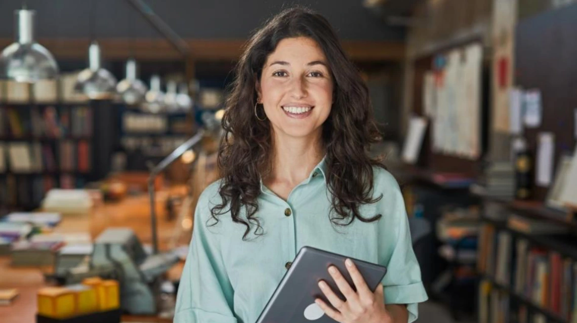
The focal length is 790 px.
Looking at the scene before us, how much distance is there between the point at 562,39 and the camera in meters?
4.64

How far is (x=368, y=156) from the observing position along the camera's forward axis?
1939mm

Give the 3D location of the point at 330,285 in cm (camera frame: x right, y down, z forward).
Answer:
(9, 26, 167)

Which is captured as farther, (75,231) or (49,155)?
(49,155)

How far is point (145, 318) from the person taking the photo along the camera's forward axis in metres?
2.96

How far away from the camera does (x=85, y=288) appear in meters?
2.71

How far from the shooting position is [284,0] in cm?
233

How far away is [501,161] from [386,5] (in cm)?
356

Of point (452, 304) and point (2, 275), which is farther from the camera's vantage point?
point (452, 304)

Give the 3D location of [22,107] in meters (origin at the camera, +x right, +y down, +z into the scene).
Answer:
(-3.58, -0.72, 10.63)

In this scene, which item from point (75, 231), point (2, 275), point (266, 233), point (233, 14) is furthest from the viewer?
point (233, 14)

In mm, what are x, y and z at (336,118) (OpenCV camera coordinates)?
(116, -103, 1902)

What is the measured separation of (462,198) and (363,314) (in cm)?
574

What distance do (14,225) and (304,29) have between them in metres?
3.30

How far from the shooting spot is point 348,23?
9.85 meters

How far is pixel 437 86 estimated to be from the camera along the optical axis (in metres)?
8.22

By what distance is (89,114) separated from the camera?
10.6m

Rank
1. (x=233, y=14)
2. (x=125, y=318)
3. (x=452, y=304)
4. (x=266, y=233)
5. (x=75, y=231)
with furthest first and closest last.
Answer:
(x=233, y=14) > (x=452, y=304) > (x=75, y=231) > (x=125, y=318) > (x=266, y=233)

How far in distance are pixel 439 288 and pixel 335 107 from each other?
534 centimetres

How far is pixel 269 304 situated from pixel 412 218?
6.65ft

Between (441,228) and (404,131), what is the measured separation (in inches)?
145

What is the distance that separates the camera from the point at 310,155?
1.90m

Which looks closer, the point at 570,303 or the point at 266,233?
the point at 266,233
